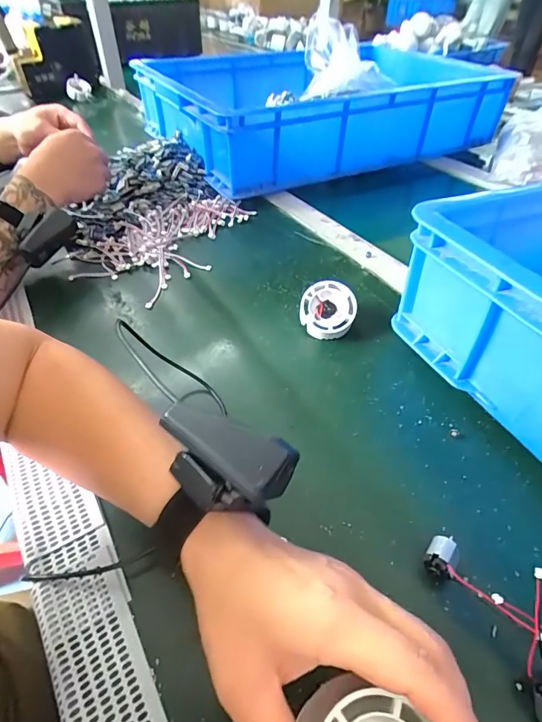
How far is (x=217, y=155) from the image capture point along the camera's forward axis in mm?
636

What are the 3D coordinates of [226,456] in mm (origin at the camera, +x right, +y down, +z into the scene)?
(-21, 46, 200)

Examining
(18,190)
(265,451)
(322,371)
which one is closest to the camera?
(265,451)

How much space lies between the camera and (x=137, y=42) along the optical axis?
142.2cm

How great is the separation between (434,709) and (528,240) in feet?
1.288

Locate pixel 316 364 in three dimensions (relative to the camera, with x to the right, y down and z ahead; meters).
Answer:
(0.044, 0.003, 0.408)

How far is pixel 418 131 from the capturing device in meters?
0.746

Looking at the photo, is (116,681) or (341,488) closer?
(116,681)

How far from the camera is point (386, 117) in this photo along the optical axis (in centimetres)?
69.0

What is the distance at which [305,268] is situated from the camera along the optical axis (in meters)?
0.509

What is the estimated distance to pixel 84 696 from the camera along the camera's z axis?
0.774 ft

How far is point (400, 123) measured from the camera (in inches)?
27.66

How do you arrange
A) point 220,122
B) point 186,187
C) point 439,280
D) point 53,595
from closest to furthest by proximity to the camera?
point 53,595
point 439,280
point 220,122
point 186,187

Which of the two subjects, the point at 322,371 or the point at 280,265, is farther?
the point at 280,265

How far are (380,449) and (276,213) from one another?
1.344ft

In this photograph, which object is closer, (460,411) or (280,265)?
(460,411)

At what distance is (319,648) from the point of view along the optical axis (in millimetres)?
158

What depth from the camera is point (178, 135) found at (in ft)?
2.427

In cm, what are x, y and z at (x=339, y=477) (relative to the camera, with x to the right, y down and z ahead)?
(5.4, 9.1, 32.3)

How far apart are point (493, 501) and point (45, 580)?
1.038 feet

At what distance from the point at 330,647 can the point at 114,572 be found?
18.0 cm

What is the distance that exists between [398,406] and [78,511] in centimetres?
27.2

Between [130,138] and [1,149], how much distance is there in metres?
0.525
